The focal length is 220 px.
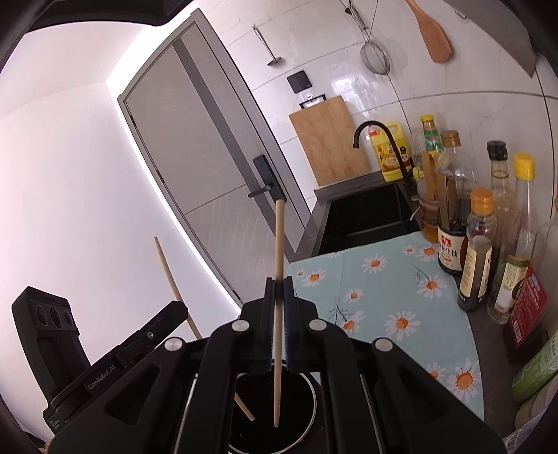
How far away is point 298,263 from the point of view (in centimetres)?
61.2

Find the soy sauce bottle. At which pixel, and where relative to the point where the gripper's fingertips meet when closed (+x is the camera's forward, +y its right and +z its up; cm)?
(452,241), offset (14.8, 29.8, 2.0)

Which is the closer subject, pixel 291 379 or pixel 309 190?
pixel 291 379

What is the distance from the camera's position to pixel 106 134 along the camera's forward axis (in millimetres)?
1024

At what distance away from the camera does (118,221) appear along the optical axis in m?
1.086

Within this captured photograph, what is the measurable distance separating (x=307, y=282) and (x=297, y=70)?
849 mm

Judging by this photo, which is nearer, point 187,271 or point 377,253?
point 377,253

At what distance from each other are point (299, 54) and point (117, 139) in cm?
131.1

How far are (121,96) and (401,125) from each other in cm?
180.3

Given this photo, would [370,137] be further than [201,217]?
No

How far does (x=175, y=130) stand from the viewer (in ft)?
3.578

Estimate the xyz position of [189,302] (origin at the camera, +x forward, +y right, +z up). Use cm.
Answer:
(141.3, -64.6, -51.8)

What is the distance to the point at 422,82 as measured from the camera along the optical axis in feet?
1.154

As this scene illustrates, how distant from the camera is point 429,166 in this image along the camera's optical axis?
0.320m

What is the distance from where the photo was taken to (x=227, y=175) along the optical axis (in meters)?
1.156

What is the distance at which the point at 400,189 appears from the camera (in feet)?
2.325

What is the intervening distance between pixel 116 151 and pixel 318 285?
1528 millimetres

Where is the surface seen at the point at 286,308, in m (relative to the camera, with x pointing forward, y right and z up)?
(0.092, 0.004, -0.034)
